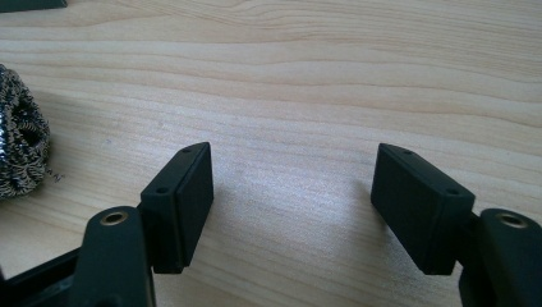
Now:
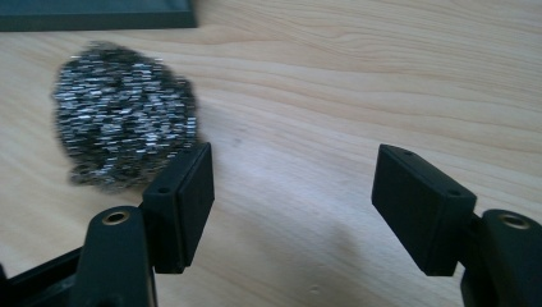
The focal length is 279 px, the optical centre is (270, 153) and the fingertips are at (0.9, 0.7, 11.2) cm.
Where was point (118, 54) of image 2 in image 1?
out of view
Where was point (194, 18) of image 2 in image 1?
out of view
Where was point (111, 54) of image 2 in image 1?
out of view
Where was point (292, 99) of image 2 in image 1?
[178, 82]
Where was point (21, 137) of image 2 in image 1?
out of view
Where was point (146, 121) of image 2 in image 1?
out of view
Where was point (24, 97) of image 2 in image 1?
out of view
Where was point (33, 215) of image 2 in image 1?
out of view
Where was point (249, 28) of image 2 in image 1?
[131, 4]
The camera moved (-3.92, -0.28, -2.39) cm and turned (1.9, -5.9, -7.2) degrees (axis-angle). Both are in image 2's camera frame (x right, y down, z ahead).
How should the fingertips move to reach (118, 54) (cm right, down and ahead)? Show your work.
Same point in image 1: out of view, so can't triangulate
Estimated depth: about 11.9 cm
Right of the camera = (x - centre x) * depth / focal length = (118 - 270) * 11.9 / 279 = -6.5 cm
Down from the camera = (y - centre y) * depth / focal length = (54 - 153) * 11.9 / 279 = -4.2 cm
From the fingertips = (right, down, depth) - fingertips = (-6.5, -4.2, 11.9) - (0.9, 0.7, 11.2) = (-7.4, -4.9, 0.7) cm
Between the fingers? no
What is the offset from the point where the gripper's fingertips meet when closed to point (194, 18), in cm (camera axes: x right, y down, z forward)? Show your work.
Same point in image 1: out of view, so can't triangulate
Estimated depth: about 19.5 cm
Right of the camera = (x - centre x) * depth / focal length = (194 - 270) * 19.5 / 279 = -5.3 cm
Down from the camera = (y - centre y) * depth / focal length = (18 - 153) * 19.5 / 279 = -9.4 cm
From the fingertips = (right, down, depth) - fingertips = (-5.3, -9.4, 19.5) - (0.9, 0.7, 11.2) = (-6.2, -10.1, 8.3) cm
Between the fingers? no
